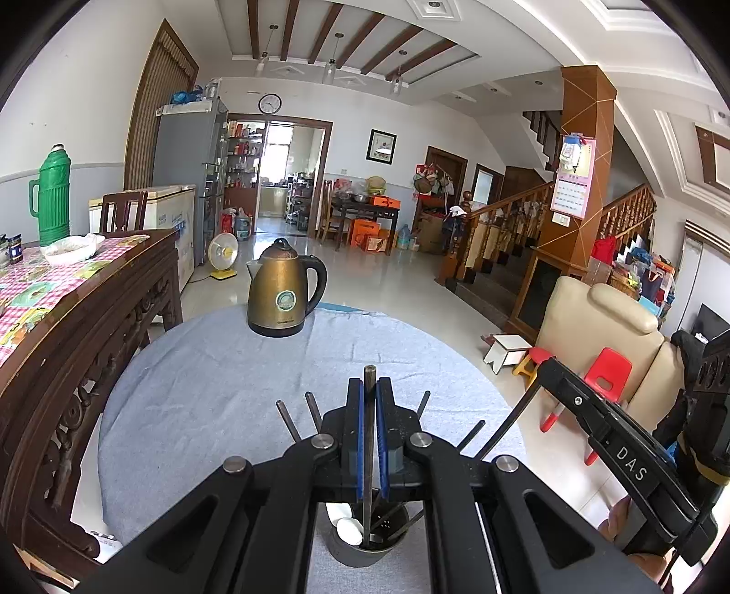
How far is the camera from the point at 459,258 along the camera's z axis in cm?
322.1

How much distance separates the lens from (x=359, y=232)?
167.48 inches

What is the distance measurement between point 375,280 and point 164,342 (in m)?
2.66

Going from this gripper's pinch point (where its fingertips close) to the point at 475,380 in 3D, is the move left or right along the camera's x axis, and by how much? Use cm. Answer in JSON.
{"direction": "right", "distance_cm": 28.4}

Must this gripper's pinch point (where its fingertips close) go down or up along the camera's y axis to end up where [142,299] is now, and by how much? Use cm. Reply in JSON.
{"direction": "up", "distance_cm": 7.1}

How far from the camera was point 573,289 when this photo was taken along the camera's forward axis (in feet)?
4.91

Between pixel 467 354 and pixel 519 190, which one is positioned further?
pixel 519 190

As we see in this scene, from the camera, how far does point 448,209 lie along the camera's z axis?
5.03 m

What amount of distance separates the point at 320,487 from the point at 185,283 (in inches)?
101.94

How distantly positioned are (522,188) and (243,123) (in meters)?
5.31

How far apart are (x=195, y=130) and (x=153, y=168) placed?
0.58m

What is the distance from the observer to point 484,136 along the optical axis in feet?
14.60

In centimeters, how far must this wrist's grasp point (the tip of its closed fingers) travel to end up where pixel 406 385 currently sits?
49.4

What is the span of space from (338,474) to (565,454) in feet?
5.58

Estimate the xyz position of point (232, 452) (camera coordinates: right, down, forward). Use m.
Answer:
(-0.205, 0.216, 0.363)

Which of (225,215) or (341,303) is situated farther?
(225,215)

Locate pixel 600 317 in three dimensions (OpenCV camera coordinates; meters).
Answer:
(1.481, 0.024, 1.284)

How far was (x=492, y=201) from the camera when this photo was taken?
207.13 inches

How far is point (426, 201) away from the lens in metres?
4.86

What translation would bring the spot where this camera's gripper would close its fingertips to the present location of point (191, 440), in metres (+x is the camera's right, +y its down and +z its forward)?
(-0.278, 0.169, 0.224)

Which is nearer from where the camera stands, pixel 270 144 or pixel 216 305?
pixel 216 305

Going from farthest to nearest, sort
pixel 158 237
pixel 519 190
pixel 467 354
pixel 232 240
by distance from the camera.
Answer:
pixel 519 190 > pixel 232 240 > pixel 467 354 > pixel 158 237

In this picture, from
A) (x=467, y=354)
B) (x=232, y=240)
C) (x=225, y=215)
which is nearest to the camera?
(x=467, y=354)

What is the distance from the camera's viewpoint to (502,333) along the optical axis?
2385mm

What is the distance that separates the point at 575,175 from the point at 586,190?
155 millimetres

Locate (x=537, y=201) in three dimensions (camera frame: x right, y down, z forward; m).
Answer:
(2.401, -1.553, 3.107)

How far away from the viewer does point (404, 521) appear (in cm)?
23.5
